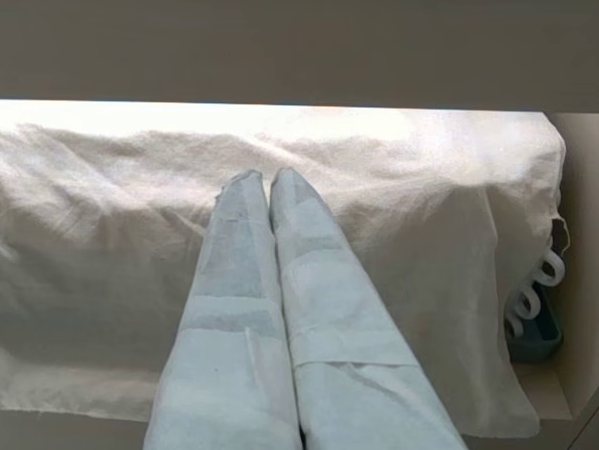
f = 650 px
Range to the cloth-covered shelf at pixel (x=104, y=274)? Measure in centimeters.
70.4
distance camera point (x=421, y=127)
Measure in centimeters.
75.4
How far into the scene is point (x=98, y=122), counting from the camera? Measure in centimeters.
72.9
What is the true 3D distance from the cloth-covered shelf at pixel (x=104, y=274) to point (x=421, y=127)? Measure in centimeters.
38.9
